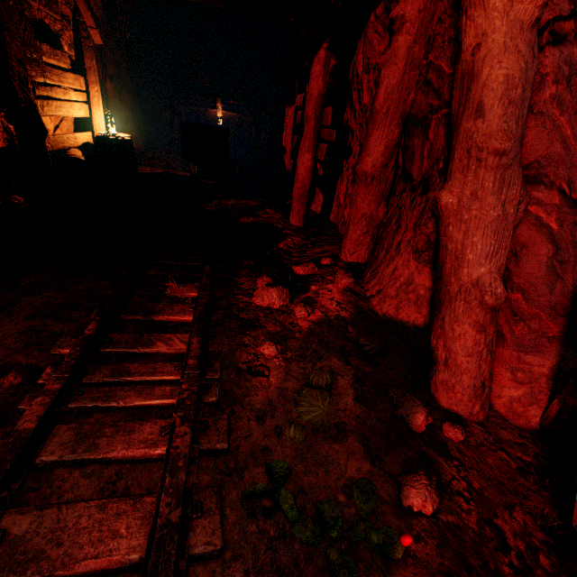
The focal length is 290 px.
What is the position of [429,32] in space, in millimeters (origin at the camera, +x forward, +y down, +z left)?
(2619, -2329, -1281)

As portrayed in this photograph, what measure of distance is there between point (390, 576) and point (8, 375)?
224 cm

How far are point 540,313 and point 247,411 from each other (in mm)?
1963

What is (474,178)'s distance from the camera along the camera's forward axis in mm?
1792

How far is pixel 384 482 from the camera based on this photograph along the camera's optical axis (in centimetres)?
147

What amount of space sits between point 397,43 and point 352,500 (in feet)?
11.9

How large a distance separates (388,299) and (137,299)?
232cm

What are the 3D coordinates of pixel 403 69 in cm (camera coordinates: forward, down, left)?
(271, -206, -108)

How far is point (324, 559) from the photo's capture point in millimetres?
1239

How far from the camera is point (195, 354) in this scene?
1.94m

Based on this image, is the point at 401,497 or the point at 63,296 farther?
the point at 63,296

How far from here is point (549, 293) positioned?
1.86m

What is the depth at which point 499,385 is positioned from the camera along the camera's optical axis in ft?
6.61

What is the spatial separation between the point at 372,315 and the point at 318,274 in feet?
3.06

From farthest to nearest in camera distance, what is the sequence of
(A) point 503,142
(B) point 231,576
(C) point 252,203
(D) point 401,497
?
(C) point 252,203
(A) point 503,142
(D) point 401,497
(B) point 231,576

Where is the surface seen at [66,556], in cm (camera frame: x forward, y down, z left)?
(106, 98, 81)

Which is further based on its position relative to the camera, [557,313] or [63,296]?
[63,296]

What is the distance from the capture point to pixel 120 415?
1645 millimetres

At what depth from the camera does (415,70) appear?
108 inches

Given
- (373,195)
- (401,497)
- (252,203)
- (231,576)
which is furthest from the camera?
(252,203)

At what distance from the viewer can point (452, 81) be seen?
2365 millimetres

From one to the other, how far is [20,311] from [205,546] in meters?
2.28

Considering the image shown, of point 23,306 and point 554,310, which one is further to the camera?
point 23,306
